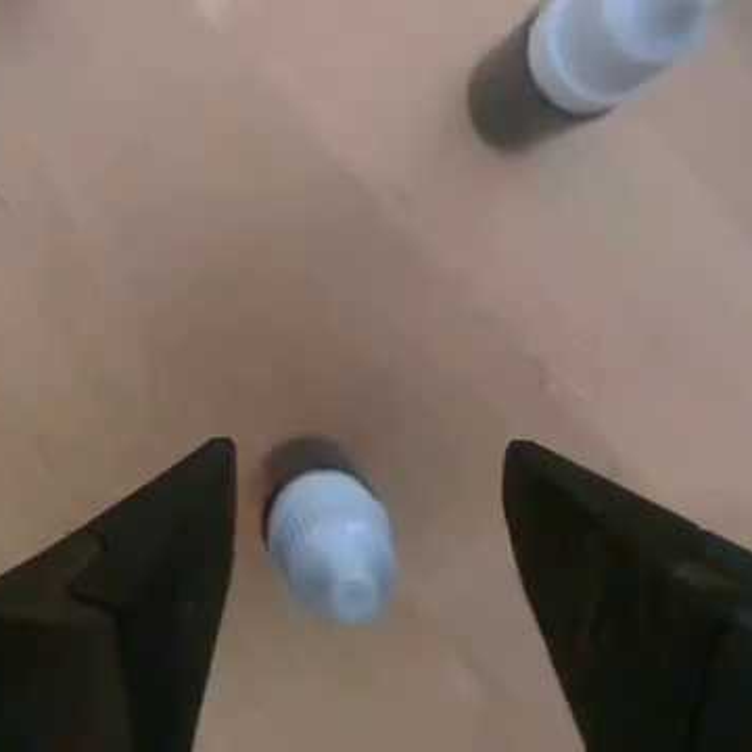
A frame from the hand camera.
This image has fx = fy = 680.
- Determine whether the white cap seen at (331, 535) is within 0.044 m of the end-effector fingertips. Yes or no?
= yes
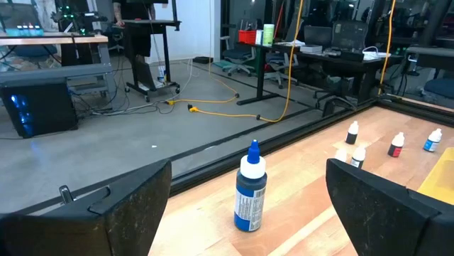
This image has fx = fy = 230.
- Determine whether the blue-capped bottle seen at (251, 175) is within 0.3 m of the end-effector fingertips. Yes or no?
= yes
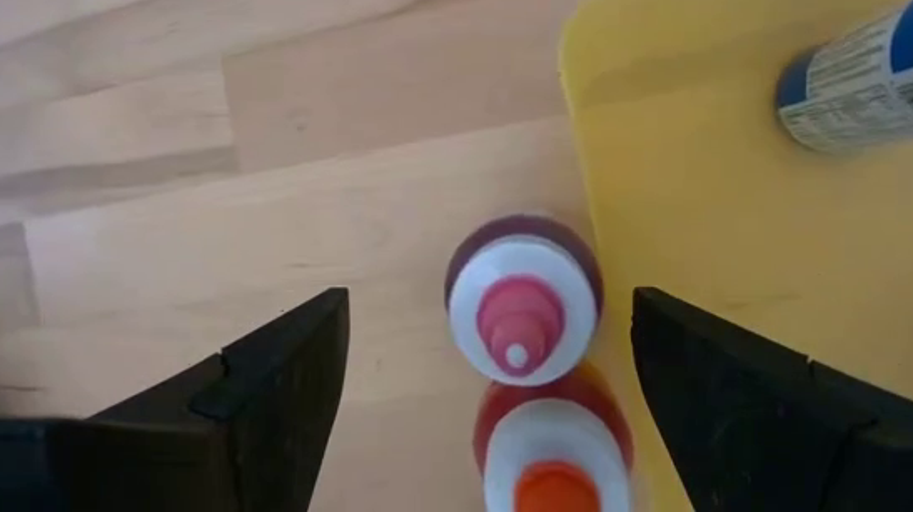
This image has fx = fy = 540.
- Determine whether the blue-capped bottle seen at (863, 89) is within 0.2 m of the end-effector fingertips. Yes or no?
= yes
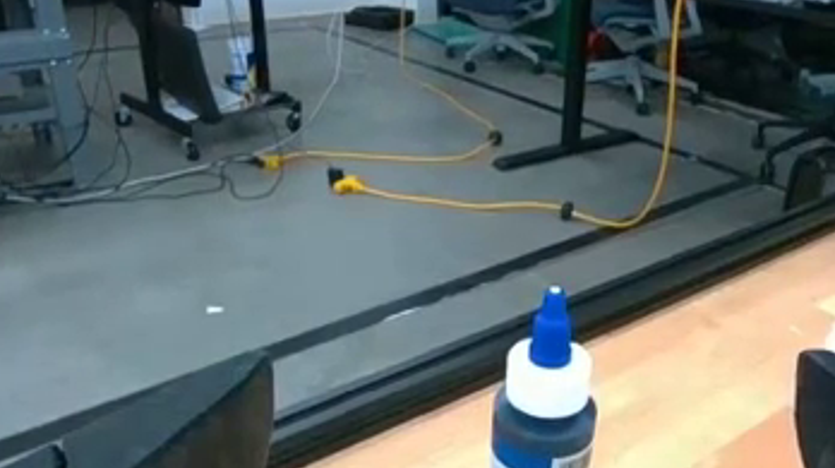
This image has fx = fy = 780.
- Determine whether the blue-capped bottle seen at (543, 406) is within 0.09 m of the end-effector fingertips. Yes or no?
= no
